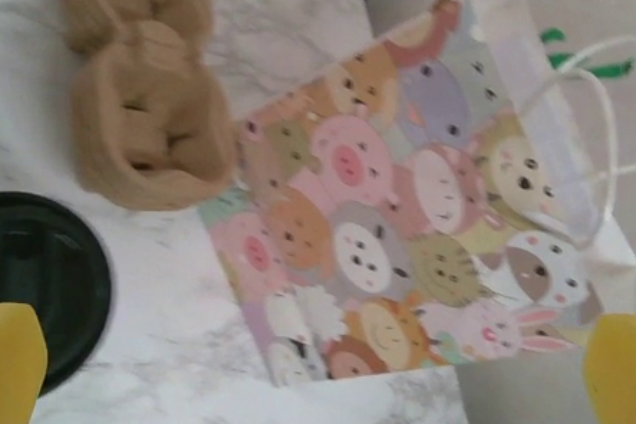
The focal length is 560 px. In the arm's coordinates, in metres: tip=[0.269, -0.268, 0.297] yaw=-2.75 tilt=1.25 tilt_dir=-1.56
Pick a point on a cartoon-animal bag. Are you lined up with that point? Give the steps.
Cartoon-animal bag: pixel (427, 209)
Going straight down, the gripper lands: left of the picture
Offset right in the picture ≈ 0.196 m
Offset up in the picture ≈ 0.130 m
Picture right, in the arm's axes = (cos(yaw), sin(yaw)) = (cos(-2.75), sin(-2.75)) = (-0.924, -0.382)
Picture up, in the arm's axes = (-sin(yaw), cos(yaw)) = (0.382, -0.924)
Move = offset right * picture right + offset up * picture up = 0.196 * (-0.924, -0.382) + 0.130 * (0.382, -0.924) = (-0.131, -0.195) m
Target = tip + move = (0.269, -0.268) + (-0.131, -0.195) = (0.138, -0.463) m
Distance to move = sqrt((-0.131)^2 + (-0.195)^2) = 0.235 m
Lined up (within 0.02 m)? 0.235 >= 0.02, so no
